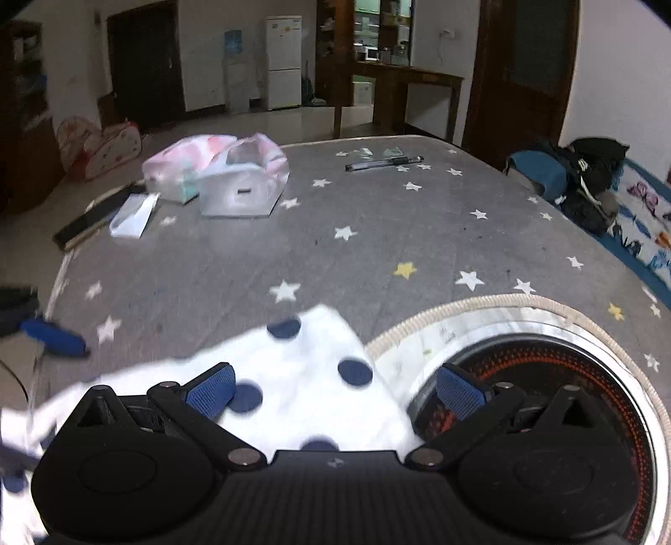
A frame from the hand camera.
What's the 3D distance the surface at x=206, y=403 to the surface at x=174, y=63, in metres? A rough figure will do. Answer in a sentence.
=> Going straight from the surface at x=206, y=403 to the surface at x=174, y=63 covers 4.79 m.
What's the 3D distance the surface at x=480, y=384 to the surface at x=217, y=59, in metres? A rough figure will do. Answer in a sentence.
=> Going straight from the surface at x=480, y=384 to the surface at x=217, y=59 covers 4.82 m.
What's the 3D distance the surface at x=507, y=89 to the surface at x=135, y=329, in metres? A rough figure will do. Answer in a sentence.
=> Going straight from the surface at x=507, y=89 to the surface at x=135, y=329 covers 2.65 m.
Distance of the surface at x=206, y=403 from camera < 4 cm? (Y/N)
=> N.
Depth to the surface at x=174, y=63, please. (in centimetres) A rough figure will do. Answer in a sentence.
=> From the viewpoint of this photo, the surface at x=174, y=63 is 298 cm away.
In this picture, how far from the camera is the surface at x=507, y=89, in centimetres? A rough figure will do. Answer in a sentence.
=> The distance from the camera to the surface at x=507, y=89 is 174 cm.
